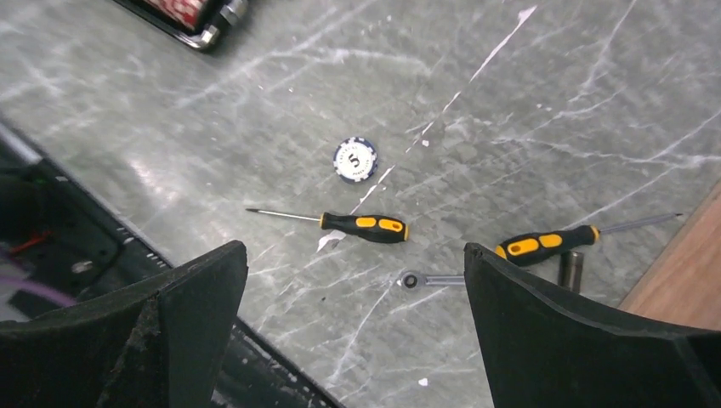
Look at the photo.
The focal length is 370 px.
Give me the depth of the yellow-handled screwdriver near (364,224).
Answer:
Roughly 34.8 centimetres from the viewpoint.
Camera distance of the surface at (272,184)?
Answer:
36.6 centimetres.
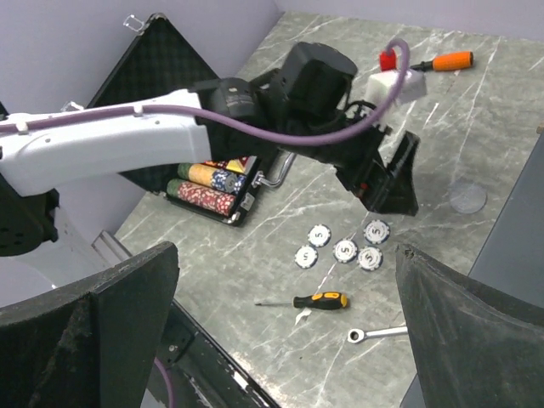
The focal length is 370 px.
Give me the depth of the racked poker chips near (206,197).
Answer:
Roughly 71.6 centimetres from the viewpoint.
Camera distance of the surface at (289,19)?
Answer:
92.4 centimetres.
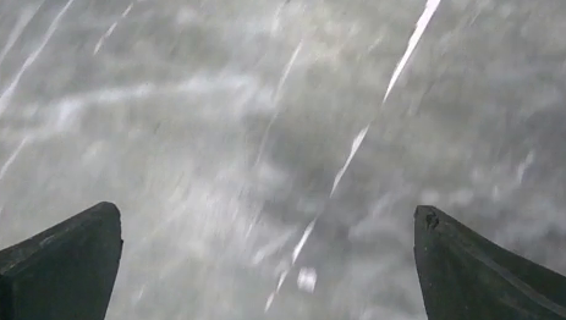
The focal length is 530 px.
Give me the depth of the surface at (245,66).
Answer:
Roughly 20.1 centimetres from the viewpoint.
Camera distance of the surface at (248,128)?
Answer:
20.4 centimetres.
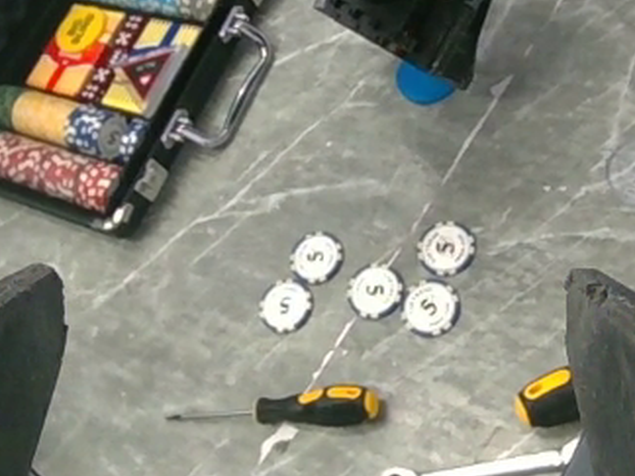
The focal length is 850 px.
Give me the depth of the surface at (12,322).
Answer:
Roughly 12.7 centimetres from the viewpoint.
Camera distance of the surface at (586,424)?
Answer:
13.4 centimetres.
